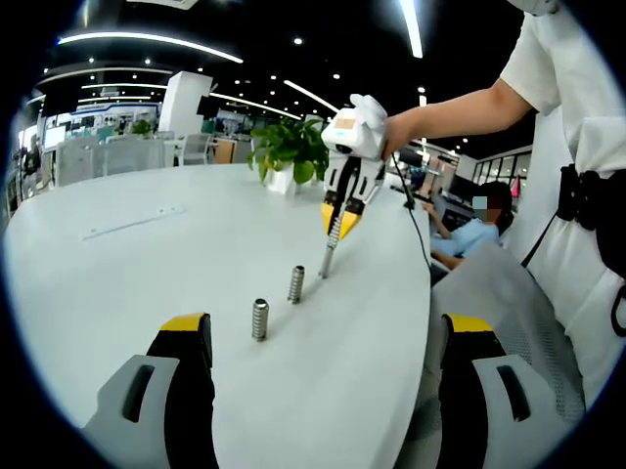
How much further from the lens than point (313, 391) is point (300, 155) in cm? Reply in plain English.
My estimate is 51.4 cm.
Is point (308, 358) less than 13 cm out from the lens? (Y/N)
N
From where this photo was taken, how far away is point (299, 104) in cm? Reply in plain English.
It's about 547.4 cm away.
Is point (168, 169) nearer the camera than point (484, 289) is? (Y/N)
N
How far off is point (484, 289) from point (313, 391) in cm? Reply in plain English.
Somewhere around 29.4 cm.
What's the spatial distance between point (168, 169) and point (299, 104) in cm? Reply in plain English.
587.4 cm or so.
